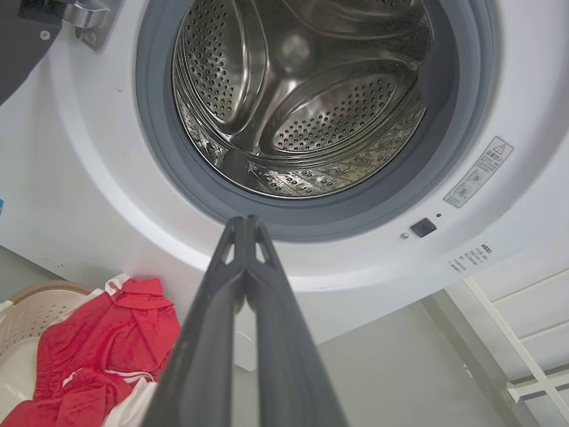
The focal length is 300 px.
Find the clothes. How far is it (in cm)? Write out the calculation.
Location: (101, 349)
Edges: (52, 325), (119, 402)
Size in the image = sqrt((119 - 52)^2 + (402 - 325)^2) = 102 px
Physical size ≈ 14.2 cm
Depth = focal length * physical size / size in the image = 300 * 14.2 / 102 = 41.8 cm
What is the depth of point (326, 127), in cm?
71.0
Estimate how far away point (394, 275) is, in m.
0.395
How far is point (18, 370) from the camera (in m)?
0.415
